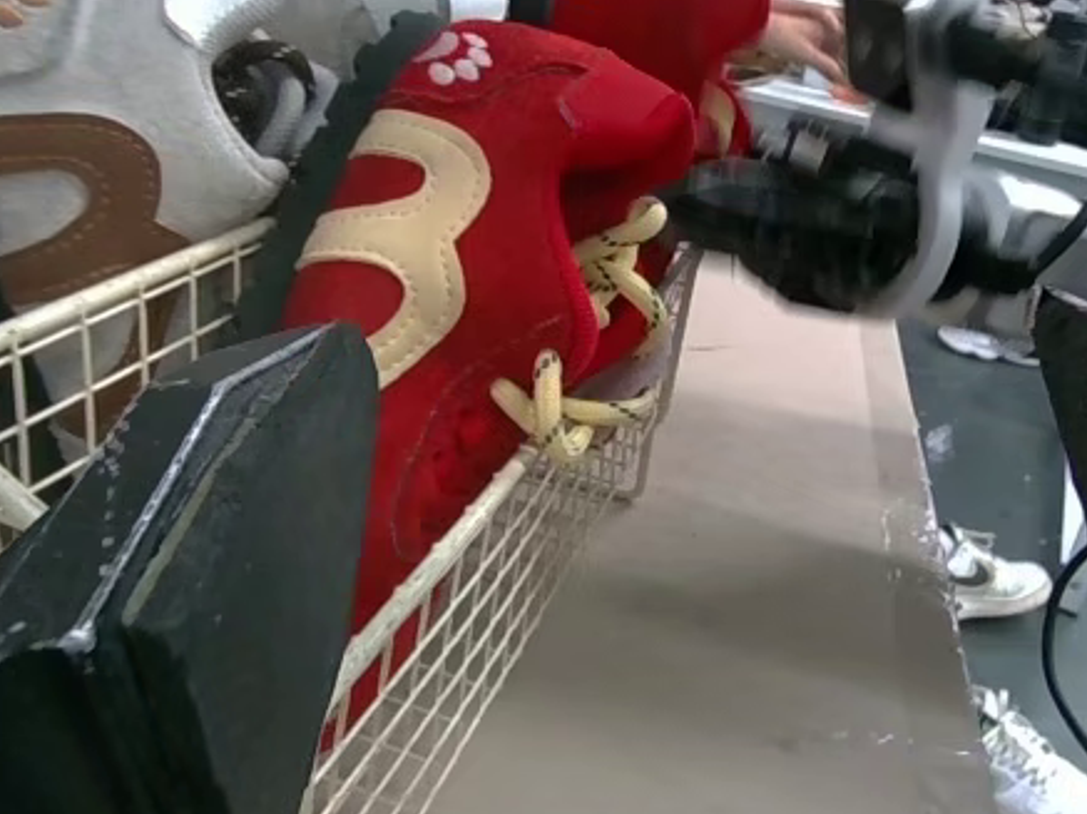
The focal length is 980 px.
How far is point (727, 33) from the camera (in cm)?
31.4
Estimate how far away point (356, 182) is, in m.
0.20
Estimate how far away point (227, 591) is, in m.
0.06
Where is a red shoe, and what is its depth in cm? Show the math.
Pixel: (518, 143)
Edge pixels: (439, 538), (521, 26)
Size in the image = sqrt((521 - 439)^2 + (538 - 26)^2) = 519 px
True size ≈ 11.1 cm
Distance = focal length * true size / size in the image = 980 * 11.1 / 519 = 21.0 cm
